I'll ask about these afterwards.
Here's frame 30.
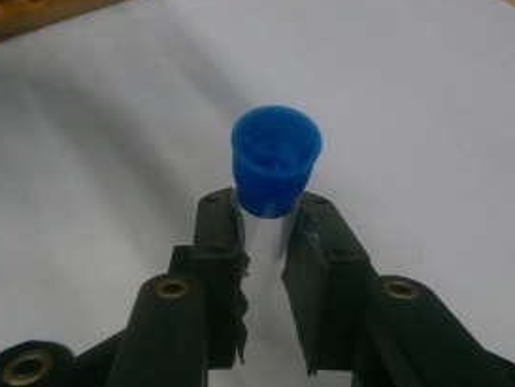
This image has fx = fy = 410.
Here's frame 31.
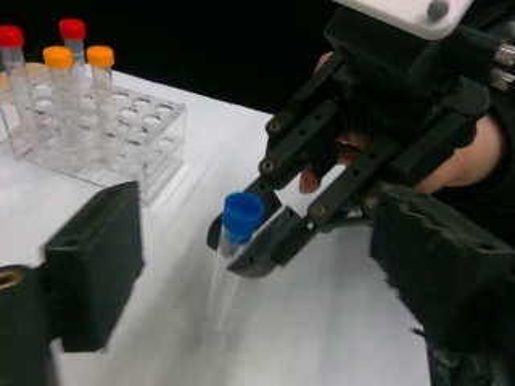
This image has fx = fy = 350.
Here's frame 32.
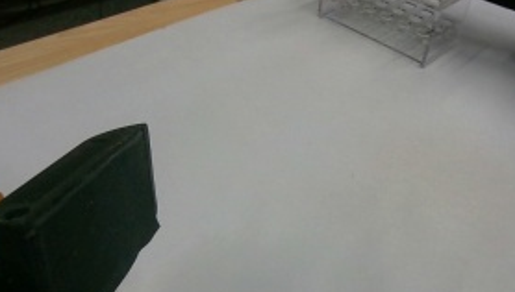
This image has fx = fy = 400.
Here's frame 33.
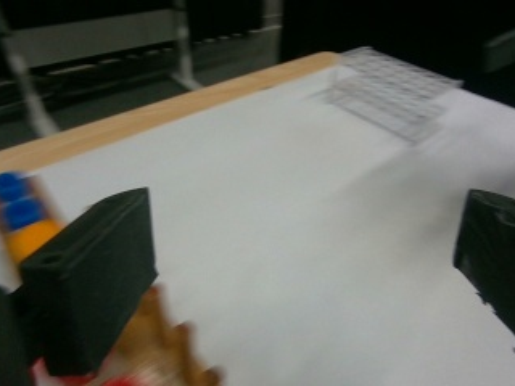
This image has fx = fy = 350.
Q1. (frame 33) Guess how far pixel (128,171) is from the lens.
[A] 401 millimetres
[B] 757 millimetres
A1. A

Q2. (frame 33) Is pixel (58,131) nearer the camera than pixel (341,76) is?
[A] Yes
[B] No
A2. B

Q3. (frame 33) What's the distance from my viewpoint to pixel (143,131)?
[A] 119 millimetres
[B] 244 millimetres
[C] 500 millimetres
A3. C

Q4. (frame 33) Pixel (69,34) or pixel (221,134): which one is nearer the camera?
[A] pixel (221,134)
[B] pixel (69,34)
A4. A

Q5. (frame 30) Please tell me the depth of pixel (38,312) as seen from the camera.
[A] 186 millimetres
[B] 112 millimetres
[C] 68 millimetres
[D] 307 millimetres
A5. A

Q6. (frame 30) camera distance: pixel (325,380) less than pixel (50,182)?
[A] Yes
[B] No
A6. A

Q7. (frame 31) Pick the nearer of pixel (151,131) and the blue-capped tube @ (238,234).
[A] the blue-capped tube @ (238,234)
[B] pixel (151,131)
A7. A

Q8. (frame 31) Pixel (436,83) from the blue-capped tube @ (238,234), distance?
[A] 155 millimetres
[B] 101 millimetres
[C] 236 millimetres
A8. B

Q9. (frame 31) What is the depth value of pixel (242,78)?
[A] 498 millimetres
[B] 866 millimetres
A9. B

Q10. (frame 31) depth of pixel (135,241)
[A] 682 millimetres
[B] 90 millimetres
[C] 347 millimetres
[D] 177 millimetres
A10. B

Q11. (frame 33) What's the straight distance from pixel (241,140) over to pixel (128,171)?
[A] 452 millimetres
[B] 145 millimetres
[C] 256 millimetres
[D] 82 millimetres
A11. B

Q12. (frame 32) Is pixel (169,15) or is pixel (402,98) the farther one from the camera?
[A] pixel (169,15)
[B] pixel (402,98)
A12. A

